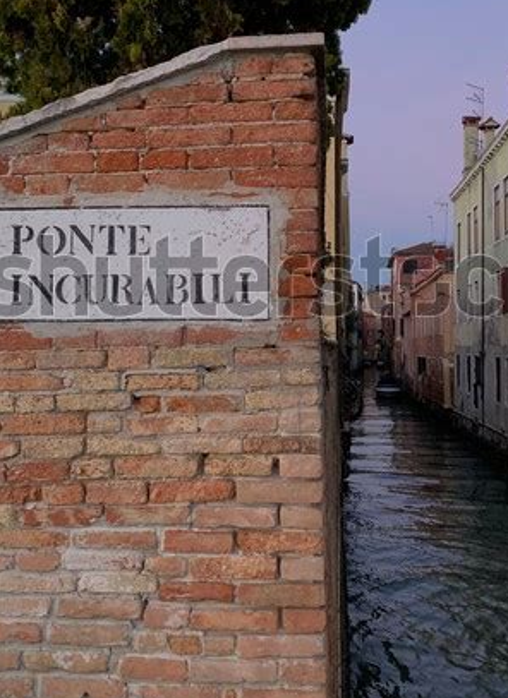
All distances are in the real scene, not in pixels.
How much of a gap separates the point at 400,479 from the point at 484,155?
32.8 ft

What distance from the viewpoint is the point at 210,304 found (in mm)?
2801

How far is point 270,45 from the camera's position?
2761 millimetres

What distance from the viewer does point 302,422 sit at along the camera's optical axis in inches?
109

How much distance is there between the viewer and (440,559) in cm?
1344

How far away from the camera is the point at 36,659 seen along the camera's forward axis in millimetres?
2767

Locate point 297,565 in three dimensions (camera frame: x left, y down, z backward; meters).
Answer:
(-0.14, 0.69, -2.71)

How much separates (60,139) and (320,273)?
1028mm

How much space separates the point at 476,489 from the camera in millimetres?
19372

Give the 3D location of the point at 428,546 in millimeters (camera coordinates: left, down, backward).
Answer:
(-2999, 3382, -14378)

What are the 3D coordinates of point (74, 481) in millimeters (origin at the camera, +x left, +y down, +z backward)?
(596, 437, -2793)

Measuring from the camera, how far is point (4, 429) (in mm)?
2832

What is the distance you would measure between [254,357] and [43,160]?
101 centimetres

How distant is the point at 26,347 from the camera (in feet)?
9.33

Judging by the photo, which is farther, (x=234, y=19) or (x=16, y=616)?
(x=234, y=19)

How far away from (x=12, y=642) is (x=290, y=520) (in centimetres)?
99

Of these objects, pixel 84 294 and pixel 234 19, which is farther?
pixel 234 19

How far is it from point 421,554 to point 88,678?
11747 millimetres

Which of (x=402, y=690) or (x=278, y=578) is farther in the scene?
(x=402, y=690)

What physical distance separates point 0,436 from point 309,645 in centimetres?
123

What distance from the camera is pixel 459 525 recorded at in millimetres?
15890
